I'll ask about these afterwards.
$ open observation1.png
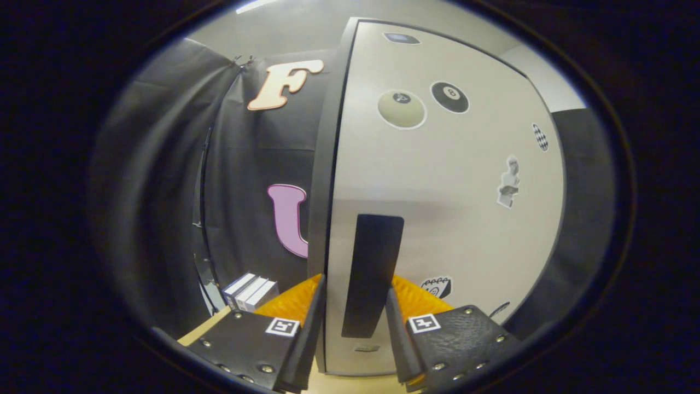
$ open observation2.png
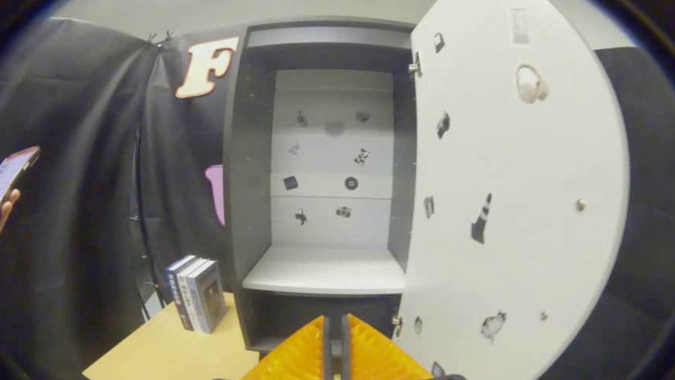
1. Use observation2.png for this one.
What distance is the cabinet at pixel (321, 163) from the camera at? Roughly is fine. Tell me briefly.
Approximately 0.73 m.
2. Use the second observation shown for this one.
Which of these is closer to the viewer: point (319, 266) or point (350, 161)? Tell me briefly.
point (319, 266)
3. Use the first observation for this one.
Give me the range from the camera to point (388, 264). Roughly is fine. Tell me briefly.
Approximately 0.13 m.
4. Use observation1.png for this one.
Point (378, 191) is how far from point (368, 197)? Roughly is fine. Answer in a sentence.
They're about 0.01 m apart.
